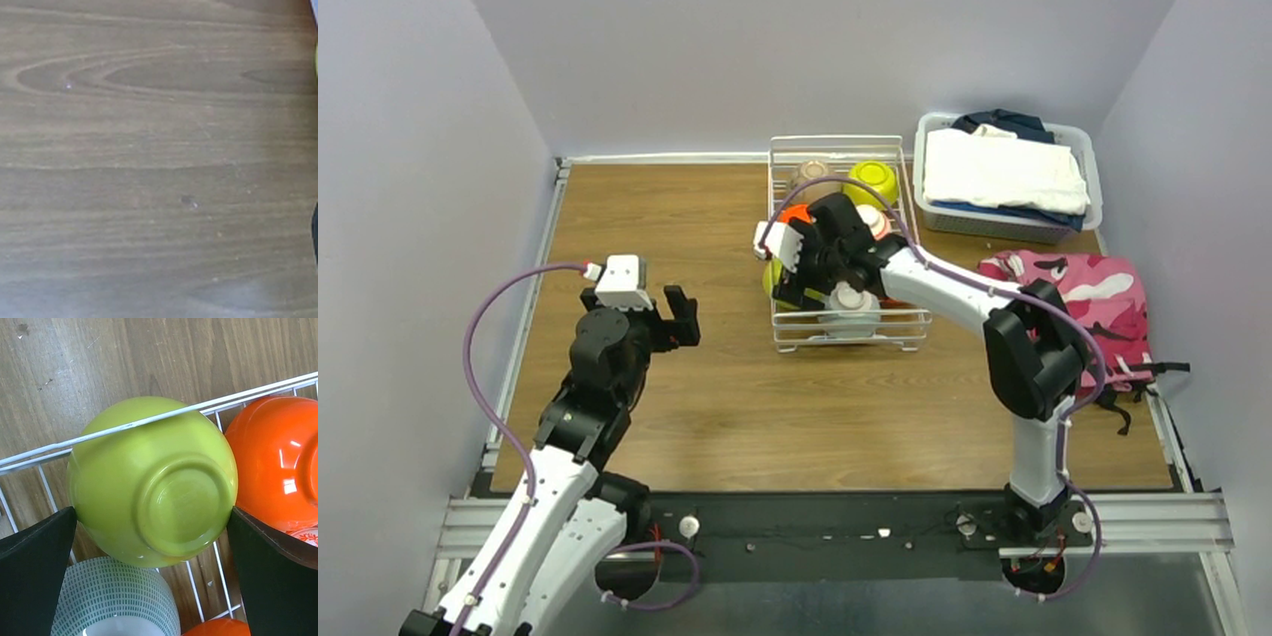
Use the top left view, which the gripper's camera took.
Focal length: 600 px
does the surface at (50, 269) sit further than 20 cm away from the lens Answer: yes
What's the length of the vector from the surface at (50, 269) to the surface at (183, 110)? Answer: ~13.5 cm
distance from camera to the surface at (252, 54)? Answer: ~42.6 cm
